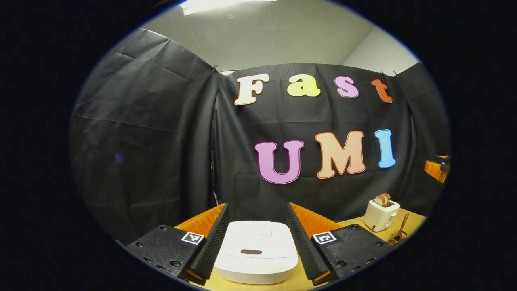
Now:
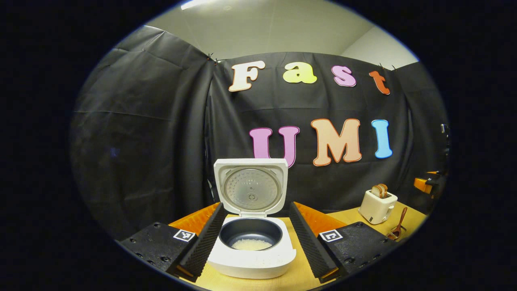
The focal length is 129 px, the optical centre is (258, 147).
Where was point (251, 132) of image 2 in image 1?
[256, 147]
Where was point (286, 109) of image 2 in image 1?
[291, 123]
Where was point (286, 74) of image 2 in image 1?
[290, 87]
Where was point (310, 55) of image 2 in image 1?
[313, 67]
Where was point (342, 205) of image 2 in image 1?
[346, 216]
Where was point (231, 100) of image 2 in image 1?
[237, 113]
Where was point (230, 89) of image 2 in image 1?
[236, 102]
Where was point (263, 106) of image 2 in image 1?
[268, 120]
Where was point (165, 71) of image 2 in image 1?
[172, 83]
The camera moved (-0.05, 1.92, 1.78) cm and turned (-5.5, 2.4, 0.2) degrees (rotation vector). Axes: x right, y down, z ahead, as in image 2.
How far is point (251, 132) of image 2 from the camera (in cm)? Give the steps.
In image 1: (256, 147)
Lens distortion: small
Without the rotation = (256, 147) rotated by (5.5, -2.4, -0.2) degrees = (251, 135)
Parallax in y = 135 - 132 = 3 px, too small to triangulate
Depth by eye ~ 80.9 cm
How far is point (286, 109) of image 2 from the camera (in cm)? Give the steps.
In image 1: (291, 123)
Lens distortion: too large to triangulate
Depth by eye ~ 74.2 cm
